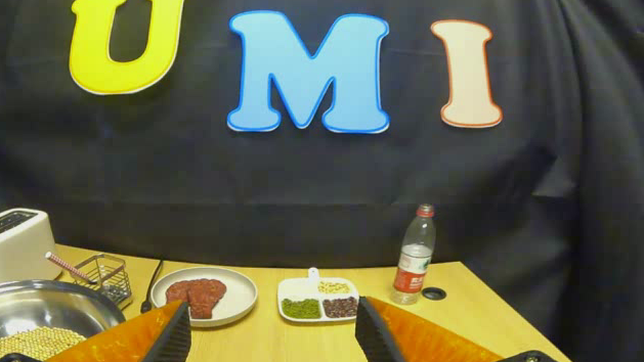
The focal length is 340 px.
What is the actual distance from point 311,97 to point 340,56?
12.4 centimetres

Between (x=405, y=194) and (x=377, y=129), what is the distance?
18.3cm

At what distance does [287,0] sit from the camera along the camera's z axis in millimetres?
635

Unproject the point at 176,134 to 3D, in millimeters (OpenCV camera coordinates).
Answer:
(-317, -116, 664)

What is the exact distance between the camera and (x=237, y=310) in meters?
0.552

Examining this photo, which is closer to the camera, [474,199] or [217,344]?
[217,344]

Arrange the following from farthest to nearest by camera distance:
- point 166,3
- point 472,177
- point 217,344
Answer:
point 472,177 → point 166,3 → point 217,344

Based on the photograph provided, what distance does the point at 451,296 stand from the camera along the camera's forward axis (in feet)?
2.121

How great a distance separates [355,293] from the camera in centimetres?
63.0

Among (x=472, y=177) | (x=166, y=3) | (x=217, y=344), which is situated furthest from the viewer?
(x=472, y=177)

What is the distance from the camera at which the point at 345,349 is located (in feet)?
1.571

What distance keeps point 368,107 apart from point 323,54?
0.164 m

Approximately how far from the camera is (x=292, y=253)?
0.752 m

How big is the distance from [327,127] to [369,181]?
0.544ft

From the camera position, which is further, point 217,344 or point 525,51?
point 525,51

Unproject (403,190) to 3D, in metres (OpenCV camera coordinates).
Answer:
(0.191, 0.026, 0.746)

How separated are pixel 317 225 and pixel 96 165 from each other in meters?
0.555

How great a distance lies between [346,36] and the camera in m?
0.664

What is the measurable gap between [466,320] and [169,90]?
0.825m

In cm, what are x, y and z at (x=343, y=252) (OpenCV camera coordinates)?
(5.4, 19.1, 76.4)

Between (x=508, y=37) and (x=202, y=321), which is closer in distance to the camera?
(x=202, y=321)

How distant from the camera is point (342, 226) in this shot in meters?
0.751

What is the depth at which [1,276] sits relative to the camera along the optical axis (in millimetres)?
334
